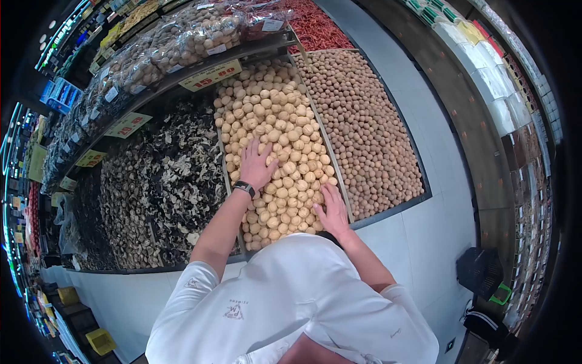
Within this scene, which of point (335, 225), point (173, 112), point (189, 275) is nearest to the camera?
point (189, 275)

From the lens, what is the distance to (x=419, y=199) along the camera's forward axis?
61.9 centimetres

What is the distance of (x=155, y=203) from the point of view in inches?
23.93

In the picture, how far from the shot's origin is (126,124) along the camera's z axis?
0.533 meters

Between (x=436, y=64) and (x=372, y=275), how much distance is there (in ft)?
7.906

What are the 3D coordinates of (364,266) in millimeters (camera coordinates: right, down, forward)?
(221, 219, 442)

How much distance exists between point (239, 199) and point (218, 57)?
45.5 cm

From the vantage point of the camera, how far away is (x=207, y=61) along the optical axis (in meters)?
0.469

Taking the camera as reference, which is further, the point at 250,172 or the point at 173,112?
the point at 173,112

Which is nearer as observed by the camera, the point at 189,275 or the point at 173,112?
the point at 189,275

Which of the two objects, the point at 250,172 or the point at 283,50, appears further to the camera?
the point at 283,50

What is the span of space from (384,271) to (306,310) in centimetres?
31.7

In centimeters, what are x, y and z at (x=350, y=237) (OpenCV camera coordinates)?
(19.5, 14.9, 50.3)

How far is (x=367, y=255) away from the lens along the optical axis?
1.512 ft

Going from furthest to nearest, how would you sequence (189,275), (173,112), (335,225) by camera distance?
(173,112) > (335,225) > (189,275)

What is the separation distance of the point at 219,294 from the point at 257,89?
0.618m

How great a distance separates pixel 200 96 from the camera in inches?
28.72

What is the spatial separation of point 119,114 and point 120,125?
0.061 meters

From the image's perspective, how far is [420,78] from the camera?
1.475 meters

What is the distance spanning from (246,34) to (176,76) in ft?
0.881

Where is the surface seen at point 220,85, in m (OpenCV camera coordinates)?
(-0.278, -0.443, 0.697)

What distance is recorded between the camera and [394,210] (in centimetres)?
63.1

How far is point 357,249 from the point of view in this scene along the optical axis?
1.558 ft
